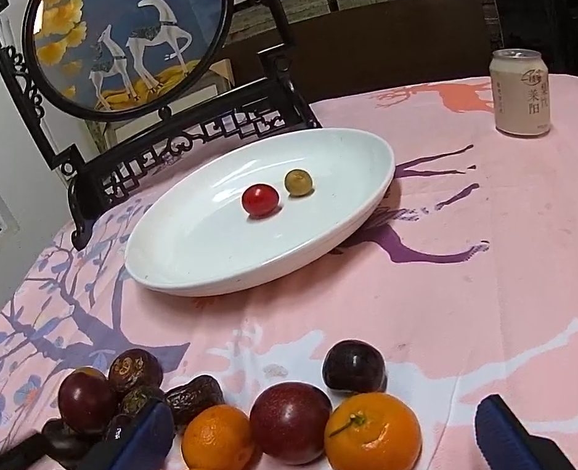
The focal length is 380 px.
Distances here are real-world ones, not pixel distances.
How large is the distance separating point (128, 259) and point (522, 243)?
31.2cm

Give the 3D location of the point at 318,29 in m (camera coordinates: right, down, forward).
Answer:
(0.077, -0.654, 1.074)

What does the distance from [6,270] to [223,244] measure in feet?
4.045

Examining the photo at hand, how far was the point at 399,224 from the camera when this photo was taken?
0.915 feet

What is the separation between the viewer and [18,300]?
0.450 metres

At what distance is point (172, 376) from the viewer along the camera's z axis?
232 mm

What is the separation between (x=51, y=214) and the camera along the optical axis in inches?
50.83

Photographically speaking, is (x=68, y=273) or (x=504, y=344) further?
(x=68, y=273)

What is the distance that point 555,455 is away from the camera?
2.38 inches

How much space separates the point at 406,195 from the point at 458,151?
95 mm

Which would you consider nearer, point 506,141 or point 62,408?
point 62,408

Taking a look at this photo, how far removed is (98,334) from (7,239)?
1.188m

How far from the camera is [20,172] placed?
1162mm

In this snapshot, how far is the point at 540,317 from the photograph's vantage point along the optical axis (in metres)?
0.168

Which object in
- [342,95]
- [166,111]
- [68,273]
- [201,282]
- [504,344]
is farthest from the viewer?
[342,95]

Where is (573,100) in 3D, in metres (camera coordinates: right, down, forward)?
(0.374, -0.204, 0.386)

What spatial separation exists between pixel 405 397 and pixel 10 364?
0.416 metres

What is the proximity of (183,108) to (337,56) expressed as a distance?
1.867 feet

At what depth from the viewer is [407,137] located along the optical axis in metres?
0.409

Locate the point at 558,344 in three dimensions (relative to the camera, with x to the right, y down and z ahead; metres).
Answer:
(0.136, 0.051, 0.150)

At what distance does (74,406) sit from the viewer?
17.6cm

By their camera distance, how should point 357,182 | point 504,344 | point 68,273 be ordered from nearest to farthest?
1. point 504,344
2. point 357,182
3. point 68,273

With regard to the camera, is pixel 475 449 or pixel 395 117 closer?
pixel 475 449
